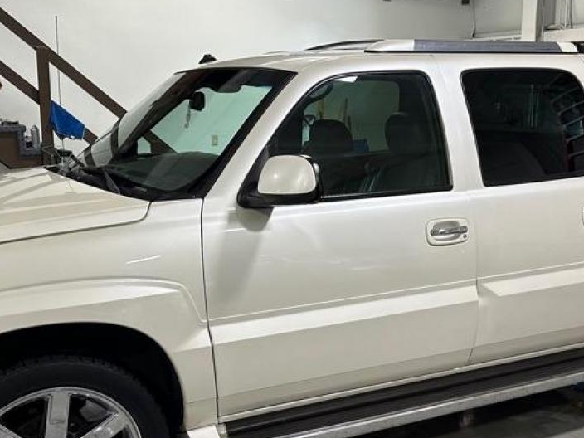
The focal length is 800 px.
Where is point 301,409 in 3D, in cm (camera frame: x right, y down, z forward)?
(4, 73, 304)

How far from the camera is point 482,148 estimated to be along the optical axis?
3250mm

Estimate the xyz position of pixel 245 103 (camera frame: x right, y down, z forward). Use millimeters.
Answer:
(-172, -440, 3089)

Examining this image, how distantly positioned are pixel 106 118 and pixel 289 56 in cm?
605

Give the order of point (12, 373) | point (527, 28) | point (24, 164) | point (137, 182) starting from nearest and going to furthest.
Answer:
point (12, 373), point (137, 182), point (24, 164), point (527, 28)

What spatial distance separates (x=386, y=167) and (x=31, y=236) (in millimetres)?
1325

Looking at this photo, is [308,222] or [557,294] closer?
[308,222]

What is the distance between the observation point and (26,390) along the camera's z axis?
2.57m

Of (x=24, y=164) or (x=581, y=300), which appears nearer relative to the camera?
(x=581, y=300)

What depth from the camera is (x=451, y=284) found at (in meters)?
3.16

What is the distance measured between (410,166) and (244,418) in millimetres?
1158

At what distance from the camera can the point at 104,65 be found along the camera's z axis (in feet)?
29.4

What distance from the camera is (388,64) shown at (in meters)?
3.19

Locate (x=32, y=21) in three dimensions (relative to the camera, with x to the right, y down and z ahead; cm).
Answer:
(-268, -205, 858)

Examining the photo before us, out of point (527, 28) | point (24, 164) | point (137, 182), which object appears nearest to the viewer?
point (137, 182)

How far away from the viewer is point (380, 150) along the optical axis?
3137 mm

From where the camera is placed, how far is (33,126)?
8.19 m

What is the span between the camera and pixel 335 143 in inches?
122

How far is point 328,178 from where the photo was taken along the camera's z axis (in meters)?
3.00

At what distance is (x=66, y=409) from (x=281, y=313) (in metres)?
0.78

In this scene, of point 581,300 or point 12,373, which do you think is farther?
point 581,300

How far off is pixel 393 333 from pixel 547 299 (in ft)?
2.62

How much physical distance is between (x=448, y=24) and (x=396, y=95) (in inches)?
329
